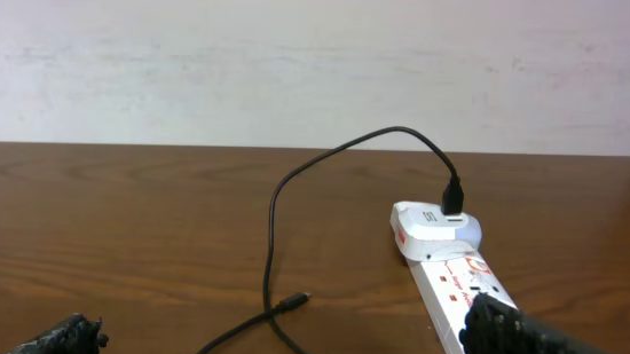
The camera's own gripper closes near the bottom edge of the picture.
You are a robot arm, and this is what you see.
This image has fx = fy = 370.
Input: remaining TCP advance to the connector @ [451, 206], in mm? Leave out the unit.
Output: 230
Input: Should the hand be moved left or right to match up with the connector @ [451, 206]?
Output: right
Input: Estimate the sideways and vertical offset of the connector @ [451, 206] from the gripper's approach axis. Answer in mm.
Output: right by 164, down by 69
